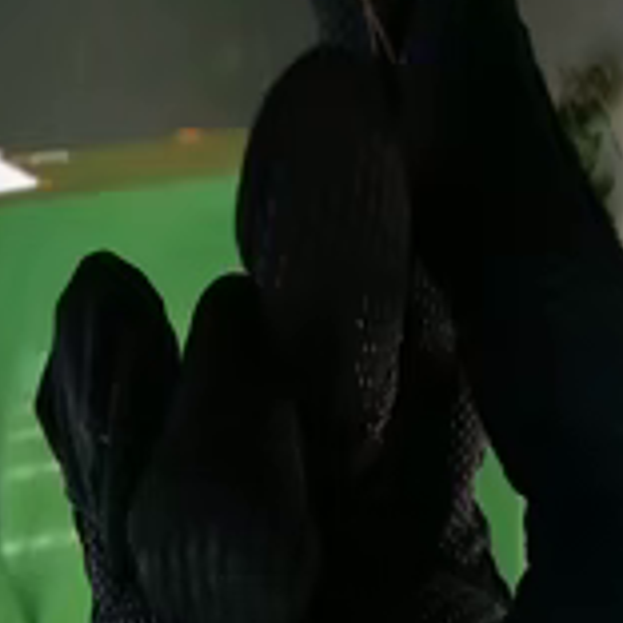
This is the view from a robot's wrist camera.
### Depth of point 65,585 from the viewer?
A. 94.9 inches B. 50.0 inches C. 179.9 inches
B

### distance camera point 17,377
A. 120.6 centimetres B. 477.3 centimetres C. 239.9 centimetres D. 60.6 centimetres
A

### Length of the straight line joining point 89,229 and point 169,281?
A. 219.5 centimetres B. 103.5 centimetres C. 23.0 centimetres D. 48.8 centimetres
C

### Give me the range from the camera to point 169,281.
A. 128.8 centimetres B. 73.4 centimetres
A

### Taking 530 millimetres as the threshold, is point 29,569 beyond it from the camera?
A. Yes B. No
A

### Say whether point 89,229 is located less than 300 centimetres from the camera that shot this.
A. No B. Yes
B

